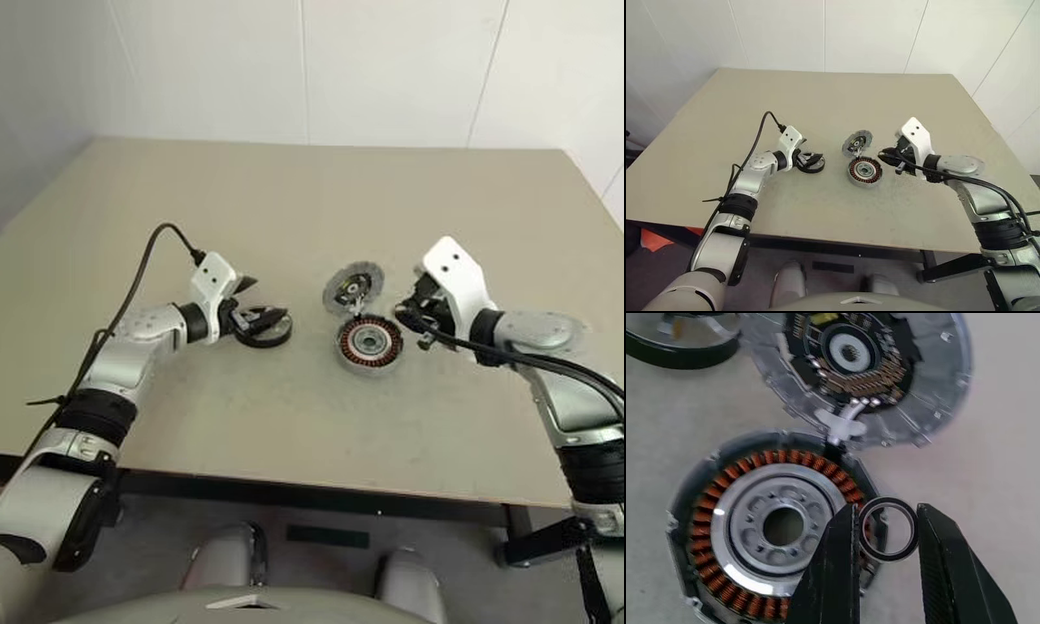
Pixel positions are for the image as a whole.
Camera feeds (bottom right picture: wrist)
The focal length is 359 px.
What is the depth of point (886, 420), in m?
0.132
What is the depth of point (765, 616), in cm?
12.4
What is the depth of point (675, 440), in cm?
17.1
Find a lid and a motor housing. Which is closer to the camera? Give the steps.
Lid: pixel (852, 346), depth ≈ 12.0 cm
Motor housing: pixel (775, 532), depth ≈ 14.2 cm
Comparison: 12.0 < 14.2
Answer: lid
